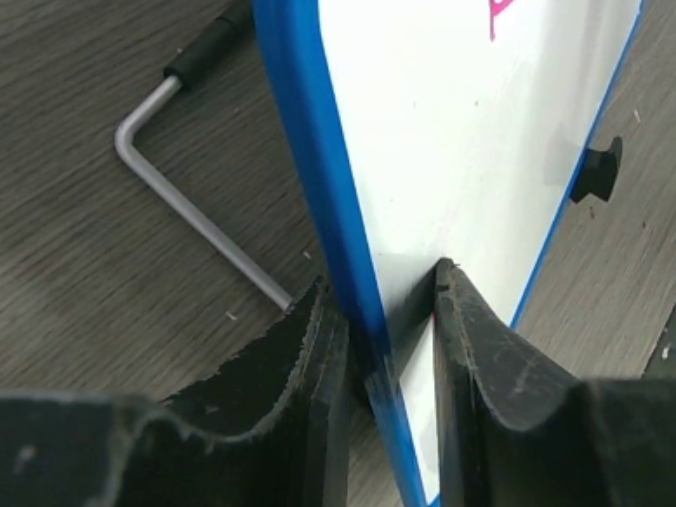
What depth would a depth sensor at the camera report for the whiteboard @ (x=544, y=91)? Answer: roughly 19.7 cm
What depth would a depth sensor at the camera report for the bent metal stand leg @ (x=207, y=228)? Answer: roughly 21.5 cm
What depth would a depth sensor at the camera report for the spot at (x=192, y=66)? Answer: roughly 21.5 cm
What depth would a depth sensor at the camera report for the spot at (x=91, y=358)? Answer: roughly 19.2 cm
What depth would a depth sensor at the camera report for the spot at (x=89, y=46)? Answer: roughly 20.1 cm
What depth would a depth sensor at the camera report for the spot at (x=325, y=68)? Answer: roughly 8.1 cm
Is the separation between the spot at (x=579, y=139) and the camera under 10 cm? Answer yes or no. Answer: no
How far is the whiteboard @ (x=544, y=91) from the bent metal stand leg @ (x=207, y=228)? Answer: roughly 11.1 cm
